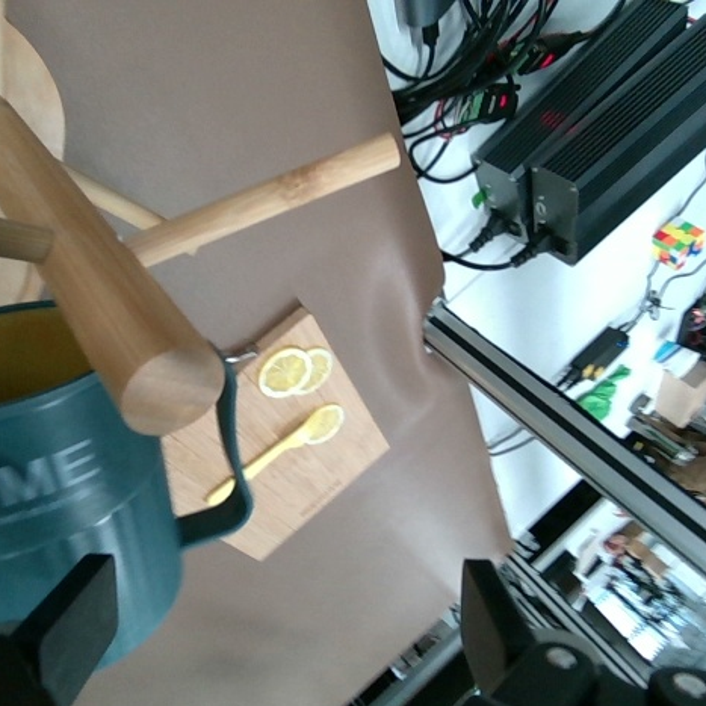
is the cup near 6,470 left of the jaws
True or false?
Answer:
True
